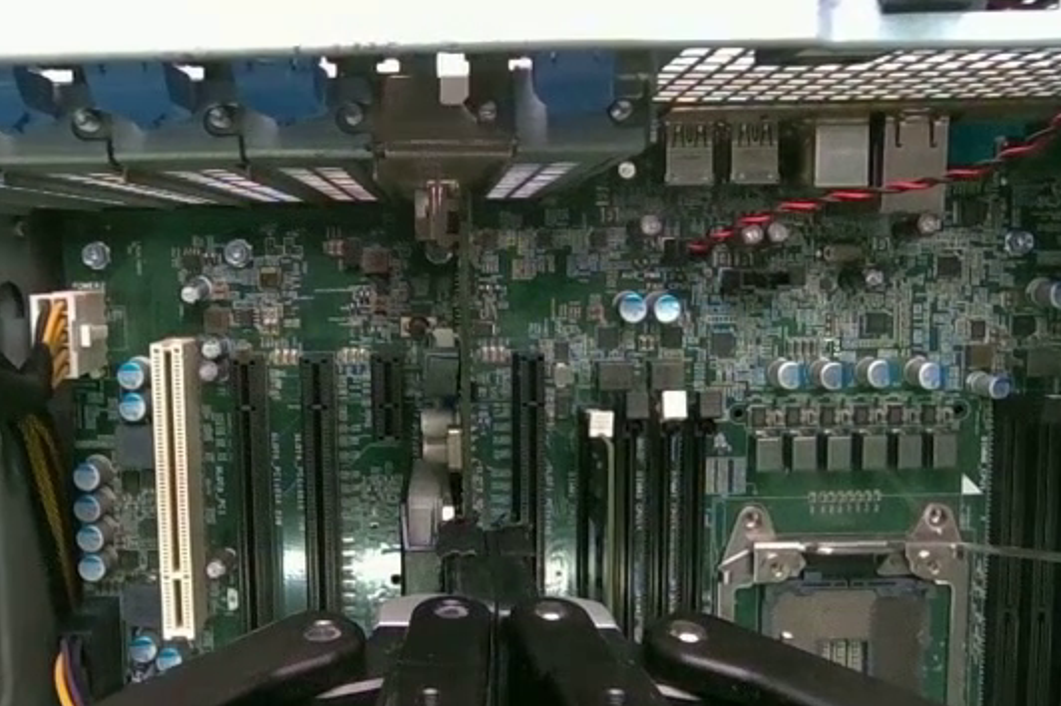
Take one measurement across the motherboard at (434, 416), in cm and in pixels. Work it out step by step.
True size ~ 27.4 cm
Opposite edges: (76, 403), (993, 438)
Size in the image = sqrt((993 - 76)**2 + (438 - 403)**2) = 918 px
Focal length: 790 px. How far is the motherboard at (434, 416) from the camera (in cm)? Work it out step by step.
Depth = focal length * true size / size in the image = 790 * 27.4 / 918 = 23.6 cm
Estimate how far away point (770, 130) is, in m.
0.210
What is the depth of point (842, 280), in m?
0.229
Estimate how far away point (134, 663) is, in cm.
23.4
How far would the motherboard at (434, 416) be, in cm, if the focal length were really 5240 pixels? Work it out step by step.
Depth = focal length * true size / size in the image = 5240 * 27.4 / 918 = 156.4 cm
